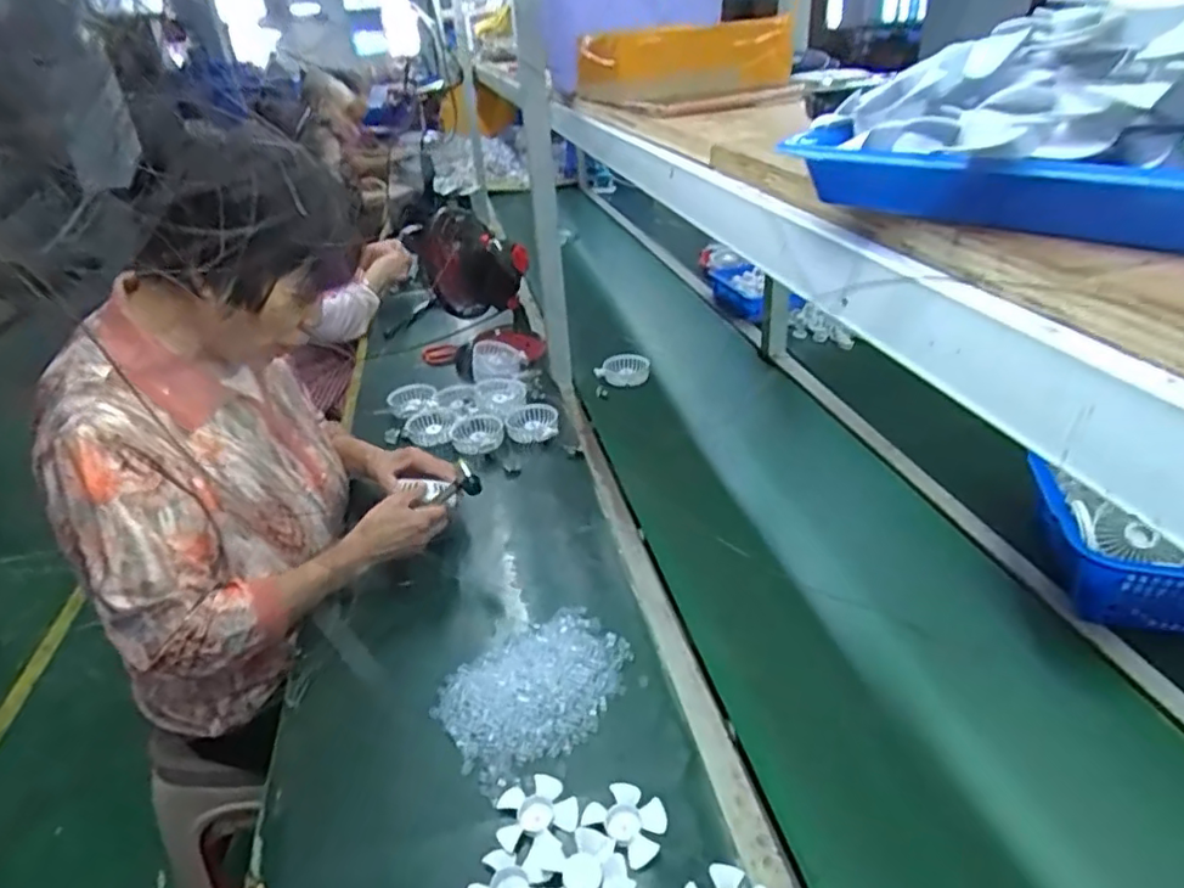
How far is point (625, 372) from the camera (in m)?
1.444
